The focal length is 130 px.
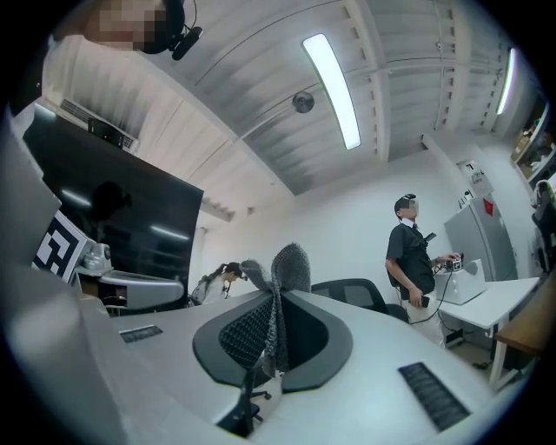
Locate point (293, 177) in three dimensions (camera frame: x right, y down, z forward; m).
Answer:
(0.383, -1.077, 3.192)

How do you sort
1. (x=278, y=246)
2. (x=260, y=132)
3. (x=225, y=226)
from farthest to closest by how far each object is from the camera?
(x=225, y=226) > (x=278, y=246) > (x=260, y=132)

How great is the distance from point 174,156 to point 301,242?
3461 millimetres

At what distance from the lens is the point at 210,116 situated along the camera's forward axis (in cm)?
152.4

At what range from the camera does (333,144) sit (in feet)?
7.914

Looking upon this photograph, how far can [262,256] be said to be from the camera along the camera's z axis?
3.441 m

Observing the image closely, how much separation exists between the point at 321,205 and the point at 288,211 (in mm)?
890

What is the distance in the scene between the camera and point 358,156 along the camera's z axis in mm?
2637

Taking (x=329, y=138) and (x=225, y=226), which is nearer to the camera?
(x=329, y=138)

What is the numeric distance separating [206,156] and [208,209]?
6.441ft

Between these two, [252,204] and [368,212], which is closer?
[368,212]

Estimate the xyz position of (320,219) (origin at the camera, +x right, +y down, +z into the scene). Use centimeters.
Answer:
(97.2, -3.0, 295.0)

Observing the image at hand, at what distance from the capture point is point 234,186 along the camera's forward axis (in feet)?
10.887

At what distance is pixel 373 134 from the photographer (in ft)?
6.938

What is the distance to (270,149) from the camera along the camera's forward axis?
8.110ft

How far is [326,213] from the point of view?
9.557ft

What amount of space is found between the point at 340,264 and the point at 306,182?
217.7cm
